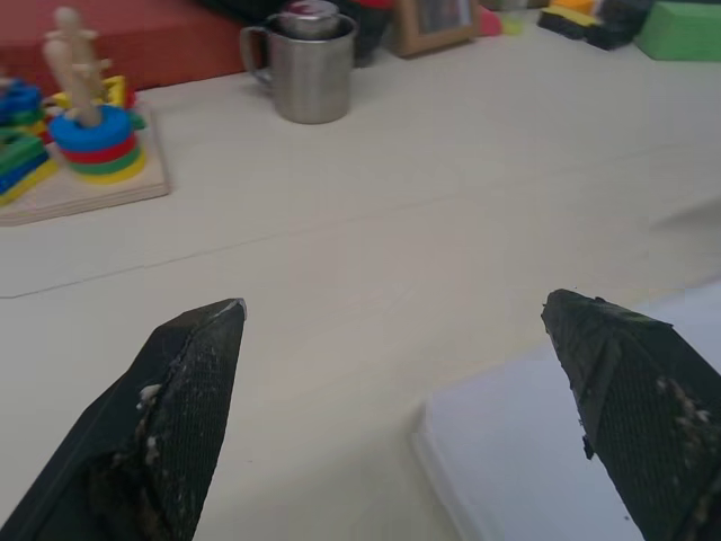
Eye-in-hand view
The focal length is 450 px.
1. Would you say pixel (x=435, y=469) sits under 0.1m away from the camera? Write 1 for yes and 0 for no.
0
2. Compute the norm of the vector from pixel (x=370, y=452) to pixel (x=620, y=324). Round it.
Somewhere around 0.15m.
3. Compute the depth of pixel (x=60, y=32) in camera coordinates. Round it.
Maybe 0.29m.
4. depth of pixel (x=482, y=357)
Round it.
About 0.23m from the camera.
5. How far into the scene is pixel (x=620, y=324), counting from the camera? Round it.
Roughly 0.08m from the viewpoint.
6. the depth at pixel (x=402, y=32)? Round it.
Roughly 0.49m.
